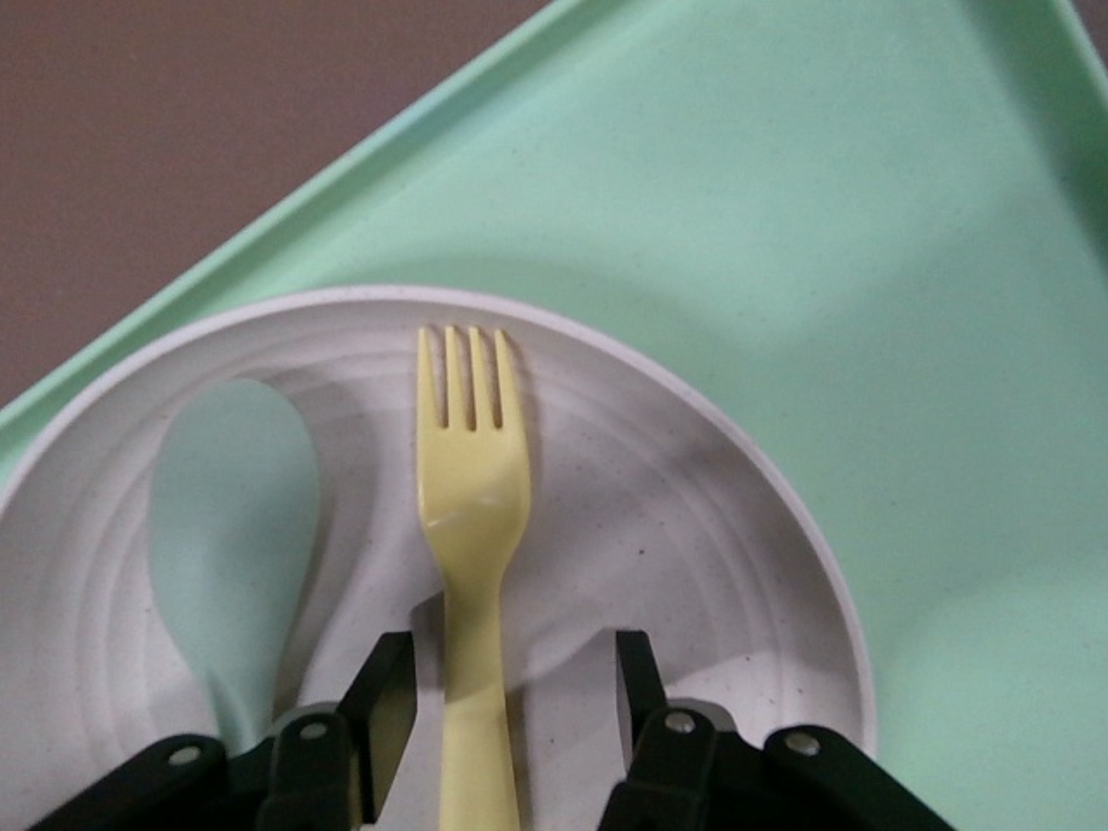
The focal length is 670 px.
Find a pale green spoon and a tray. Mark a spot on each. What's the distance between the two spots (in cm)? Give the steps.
Pale green spoon: pixel (236, 468), depth ≈ 14.0 cm
Tray: pixel (833, 208), depth ≈ 14.6 cm
Gap in the image plane ≈ 14.0 cm
Depth gap = 14.6 − 14.0 = 0.6 cm
Distance = √(gap in the image plane² + depth gap²) = √(14.0² + 0.6²) = 14.0 cm
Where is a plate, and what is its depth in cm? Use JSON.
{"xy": [667, 528], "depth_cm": 15.6}
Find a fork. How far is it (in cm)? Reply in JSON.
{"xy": [471, 450], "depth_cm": 14.6}
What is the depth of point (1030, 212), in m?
0.144
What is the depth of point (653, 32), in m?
0.141
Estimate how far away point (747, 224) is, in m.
0.147
